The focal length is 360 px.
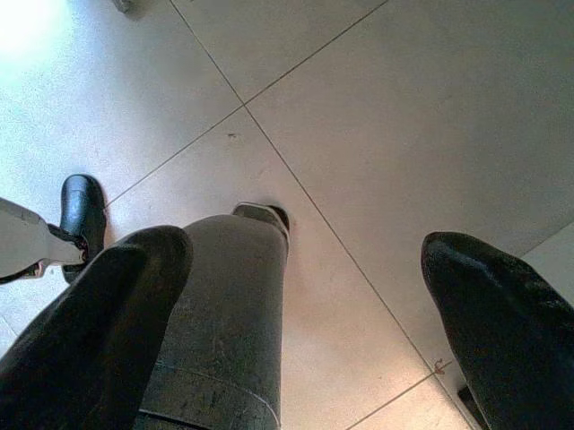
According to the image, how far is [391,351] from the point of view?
2.084 feet

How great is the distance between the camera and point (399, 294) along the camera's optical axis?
0.640 meters

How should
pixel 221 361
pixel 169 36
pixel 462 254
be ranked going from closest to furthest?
pixel 462 254 < pixel 221 361 < pixel 169 36

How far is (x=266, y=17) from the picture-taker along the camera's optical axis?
579mm

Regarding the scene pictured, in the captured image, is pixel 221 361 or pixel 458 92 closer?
pixel 221 361

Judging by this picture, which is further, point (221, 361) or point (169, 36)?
point (169, 36)

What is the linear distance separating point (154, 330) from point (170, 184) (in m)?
0.565

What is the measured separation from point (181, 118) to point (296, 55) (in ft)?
0.706

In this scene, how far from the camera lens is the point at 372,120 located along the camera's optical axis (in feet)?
1.962

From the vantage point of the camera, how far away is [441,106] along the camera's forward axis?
602 millimetres

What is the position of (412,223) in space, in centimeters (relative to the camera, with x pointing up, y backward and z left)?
(-2.1, -62.2, -21.3)

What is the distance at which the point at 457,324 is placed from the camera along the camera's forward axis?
0.273 ft

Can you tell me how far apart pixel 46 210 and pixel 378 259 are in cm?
58.7

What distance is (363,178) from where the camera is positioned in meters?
0.611

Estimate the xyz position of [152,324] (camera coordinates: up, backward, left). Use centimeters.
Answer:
(-2.5, -8.0, 3.0)

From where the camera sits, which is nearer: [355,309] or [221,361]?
[221,361]

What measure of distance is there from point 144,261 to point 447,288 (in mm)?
70

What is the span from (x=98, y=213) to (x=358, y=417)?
0.577m

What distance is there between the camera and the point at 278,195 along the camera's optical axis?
61.2 centimetres

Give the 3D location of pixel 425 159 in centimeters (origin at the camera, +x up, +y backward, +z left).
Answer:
(8.8, -61.3, -23.3)

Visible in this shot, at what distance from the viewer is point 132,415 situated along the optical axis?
74 mm

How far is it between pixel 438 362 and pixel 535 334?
0.670 m

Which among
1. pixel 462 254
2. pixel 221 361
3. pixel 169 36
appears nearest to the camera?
pixel 462 254
